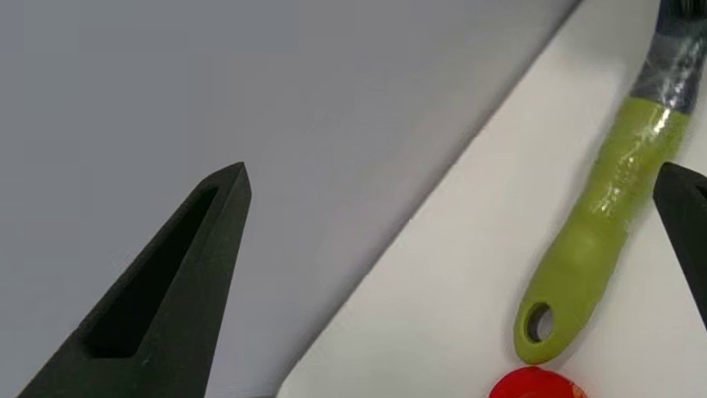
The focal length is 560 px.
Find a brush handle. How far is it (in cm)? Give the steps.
Pixel: (640, 144)
Endpoints: (527, 363), (661, 103)
Span in the image = sqrt((661 - 527)^2 + (363 - 103)^2) = 292 px
True span ≈ 12.3 cm
Distance = focal length * true span / span in the image = 560 * 12.3 / 292 = 23.6 cm
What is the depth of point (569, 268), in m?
0.23
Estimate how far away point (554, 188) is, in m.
0.28
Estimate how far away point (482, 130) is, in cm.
30.8
